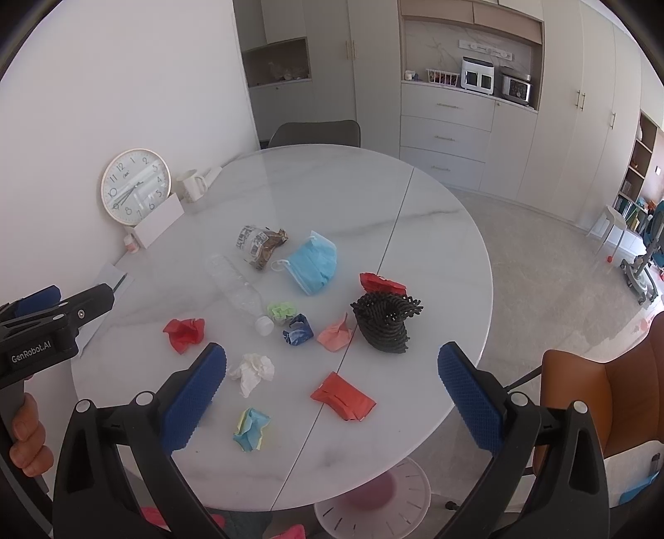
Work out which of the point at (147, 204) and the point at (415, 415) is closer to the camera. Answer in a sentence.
Between the point at (147, 204) and the point at (415, 415), the one closer to the camera is the point at (415, 415).
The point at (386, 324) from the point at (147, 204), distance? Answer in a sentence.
As the crow flies, the point at (386, 324) to the point at (147, 204) is 79.4 cm.
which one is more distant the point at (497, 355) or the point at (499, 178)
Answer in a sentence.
Comparing the point at (497, 355) with the point at (499, 178), the object at greater depth is the point at (499, 178).
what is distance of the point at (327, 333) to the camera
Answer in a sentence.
The distance from the camera to the point at (327, 333) is 39.8 cm.
